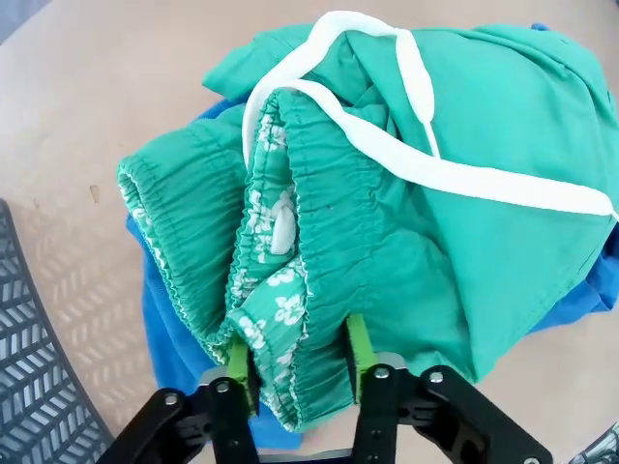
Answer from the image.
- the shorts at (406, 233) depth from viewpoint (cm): 15
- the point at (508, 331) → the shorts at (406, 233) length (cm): 8
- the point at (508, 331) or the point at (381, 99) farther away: point at (508, 331)
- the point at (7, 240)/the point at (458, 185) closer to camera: point at (458, 185)
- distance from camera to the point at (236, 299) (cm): 13
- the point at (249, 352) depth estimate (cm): 12
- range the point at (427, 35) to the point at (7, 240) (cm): 30
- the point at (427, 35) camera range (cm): 14
